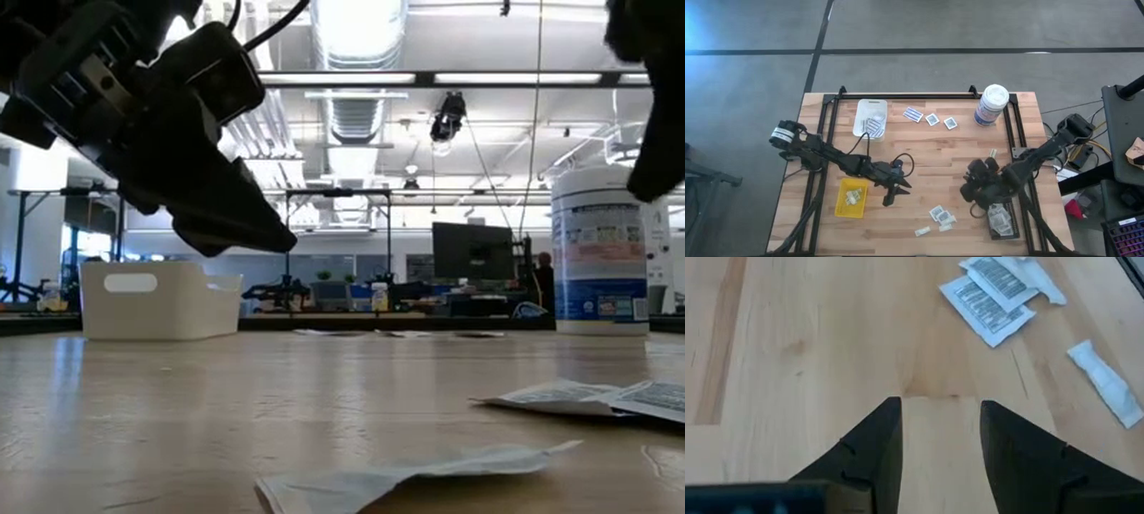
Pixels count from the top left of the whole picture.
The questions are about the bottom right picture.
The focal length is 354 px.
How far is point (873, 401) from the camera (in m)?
0.185
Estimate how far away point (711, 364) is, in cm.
17.4
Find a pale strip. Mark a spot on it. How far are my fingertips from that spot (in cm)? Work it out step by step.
Where the fingertips would meet: at (946, 414), depth ≈ 11.0 cm
Pale strip: at (1103, 380), depth ≈ 23.4 cm
Ahead = object depth - fingertip depth = 23.4 - 11.0 = 12.4 cm
Right of the fingertips ≈ 11.7 cm
Down from the fingertips ≈ -0.1 cm
Total distance = √(ahead² + right² + down²) = √(12.4² + 11.7² + (-0.1)²) = 17.0 cm
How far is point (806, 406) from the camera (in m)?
0.174
